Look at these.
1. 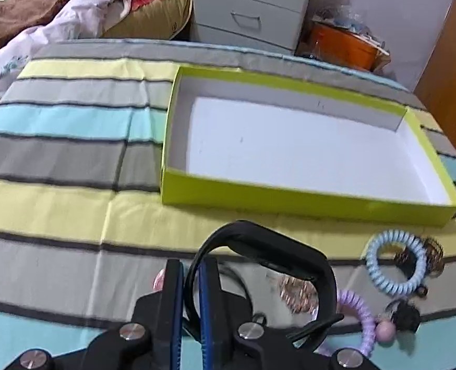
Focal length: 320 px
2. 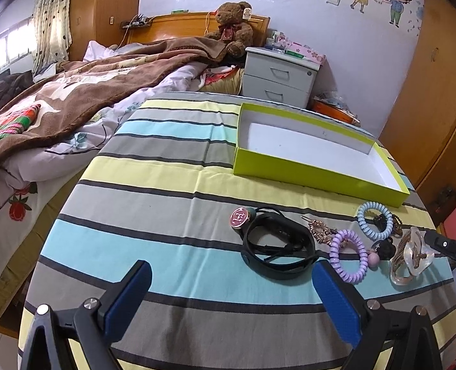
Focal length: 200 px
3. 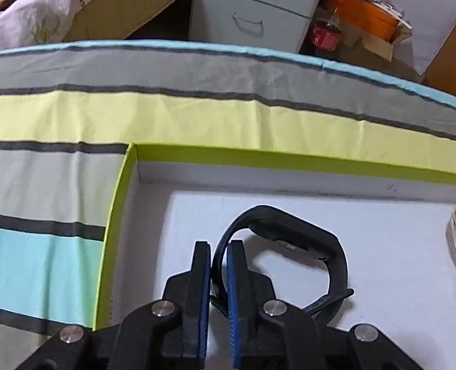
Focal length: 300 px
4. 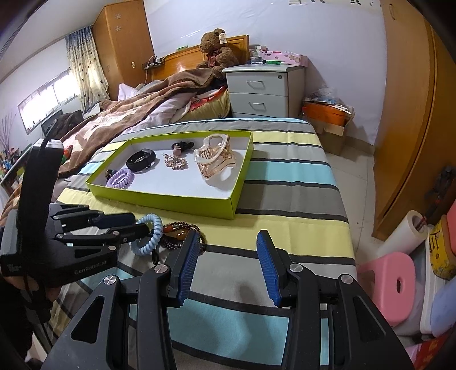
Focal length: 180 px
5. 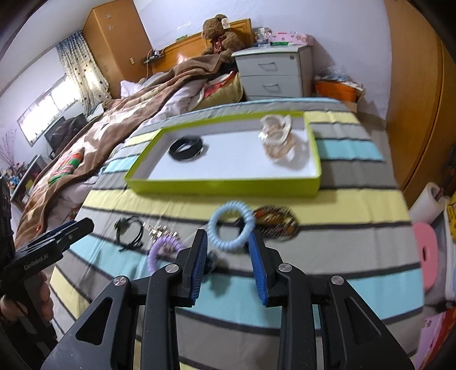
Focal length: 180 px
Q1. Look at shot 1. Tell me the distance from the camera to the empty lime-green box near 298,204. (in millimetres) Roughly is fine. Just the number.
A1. 230

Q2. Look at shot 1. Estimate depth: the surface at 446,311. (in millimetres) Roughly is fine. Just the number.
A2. 209

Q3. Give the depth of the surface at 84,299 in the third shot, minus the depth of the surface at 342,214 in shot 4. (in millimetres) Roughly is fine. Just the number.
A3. -48

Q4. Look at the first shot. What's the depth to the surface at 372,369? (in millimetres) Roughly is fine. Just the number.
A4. 58

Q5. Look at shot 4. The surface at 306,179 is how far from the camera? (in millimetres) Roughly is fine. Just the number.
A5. 217

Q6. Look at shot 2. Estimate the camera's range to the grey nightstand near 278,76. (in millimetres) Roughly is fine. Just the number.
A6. 928

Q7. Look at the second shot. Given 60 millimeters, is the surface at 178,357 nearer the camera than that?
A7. No

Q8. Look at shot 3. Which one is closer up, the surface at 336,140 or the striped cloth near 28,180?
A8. striped cloth near 28,180

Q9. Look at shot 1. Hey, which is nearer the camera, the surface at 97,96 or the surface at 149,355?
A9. surface at 149,355

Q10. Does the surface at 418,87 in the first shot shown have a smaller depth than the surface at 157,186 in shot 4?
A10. No

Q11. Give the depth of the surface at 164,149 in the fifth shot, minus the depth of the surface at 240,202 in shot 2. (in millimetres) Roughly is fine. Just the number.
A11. 131

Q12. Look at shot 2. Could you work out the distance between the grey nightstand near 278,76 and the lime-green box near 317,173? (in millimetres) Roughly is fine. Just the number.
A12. 934

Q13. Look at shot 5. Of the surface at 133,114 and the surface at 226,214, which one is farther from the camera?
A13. surface at 133,114

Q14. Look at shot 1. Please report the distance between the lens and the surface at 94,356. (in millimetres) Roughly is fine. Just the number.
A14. 58

